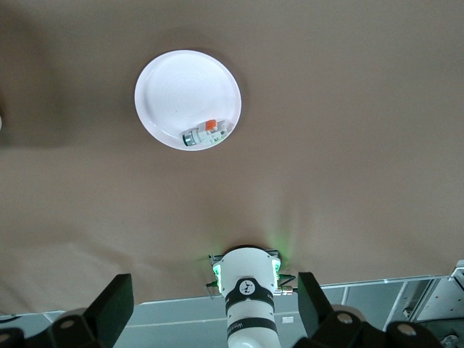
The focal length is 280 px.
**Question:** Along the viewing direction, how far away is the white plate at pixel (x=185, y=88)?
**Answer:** 48.5 cm

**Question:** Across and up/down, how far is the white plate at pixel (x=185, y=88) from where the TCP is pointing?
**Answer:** 6.8 cm to the left, 17.1 cm up

